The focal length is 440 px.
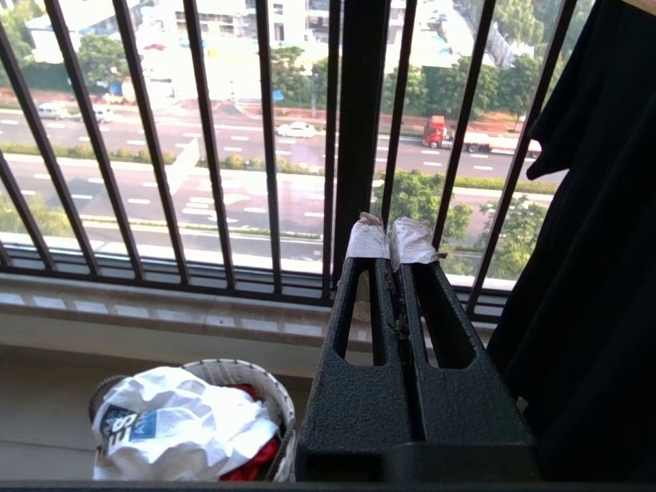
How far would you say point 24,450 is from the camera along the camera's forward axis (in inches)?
47.48

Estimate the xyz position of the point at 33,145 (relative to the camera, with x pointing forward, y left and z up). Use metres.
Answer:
(1.042, 0.667, 0.229)

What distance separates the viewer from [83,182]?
1.095 m

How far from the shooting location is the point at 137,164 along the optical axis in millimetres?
1041

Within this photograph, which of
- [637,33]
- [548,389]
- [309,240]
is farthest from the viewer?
[309,240]

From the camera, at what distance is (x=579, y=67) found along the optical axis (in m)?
0.484

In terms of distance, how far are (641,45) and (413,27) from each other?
42.9 centimetres

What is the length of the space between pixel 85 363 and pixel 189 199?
2.239ft

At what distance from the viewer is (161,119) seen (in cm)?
95.1

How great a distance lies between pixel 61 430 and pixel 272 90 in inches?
42.53

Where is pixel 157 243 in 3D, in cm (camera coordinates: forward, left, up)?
(121.1, 45.1, 0.7)

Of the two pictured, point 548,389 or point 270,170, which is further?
point 270,170

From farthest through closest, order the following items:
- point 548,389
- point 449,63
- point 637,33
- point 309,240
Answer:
1. point 309,240
2. point 449,63
3. point 548,389
4. point 637,33

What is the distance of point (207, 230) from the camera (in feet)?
3.795

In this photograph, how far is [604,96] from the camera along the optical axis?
1.470ft

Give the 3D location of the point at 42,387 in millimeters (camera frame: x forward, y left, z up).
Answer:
(1334, 829, -413)

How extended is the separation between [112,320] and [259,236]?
1.502ft

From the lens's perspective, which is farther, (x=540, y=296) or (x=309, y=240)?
(x=309, y=240)

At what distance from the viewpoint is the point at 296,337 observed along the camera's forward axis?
1163 mm

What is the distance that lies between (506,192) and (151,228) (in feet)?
2.864

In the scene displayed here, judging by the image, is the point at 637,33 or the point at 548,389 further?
the point at 548,389

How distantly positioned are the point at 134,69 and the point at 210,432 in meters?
0.700

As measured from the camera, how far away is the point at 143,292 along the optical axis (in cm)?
125.7
